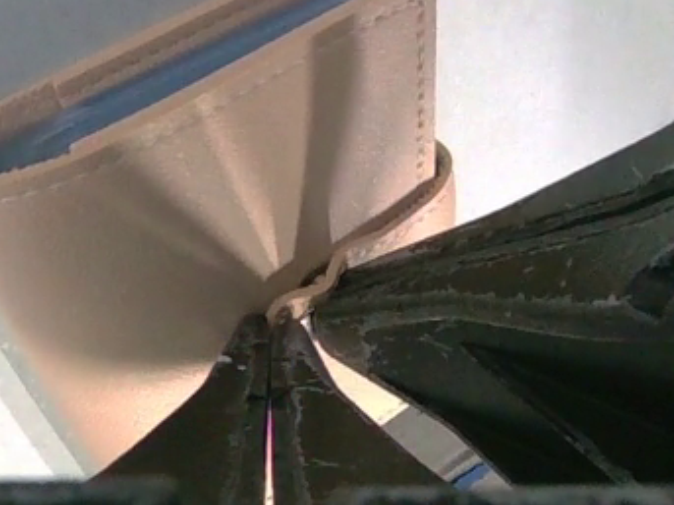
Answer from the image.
Tell me the distance from the camera to the spot at pixel <543, 71>. In inches, please.

About 7.1 in.

Can you tell how far the spot at pixel <435, 258> is from the camera? In inches, please.

The depth is 5.1 in.

does the spot at pixel <327, 266> sit further than 3.7 in away from the lens

yes

what is distance of the spot at pixel <551, 166> to the camera
In inches, please.

I'd estimate 7.9 in.

Is distance camera to the spot at pixel <8, 46> smaller than 2 in?

no

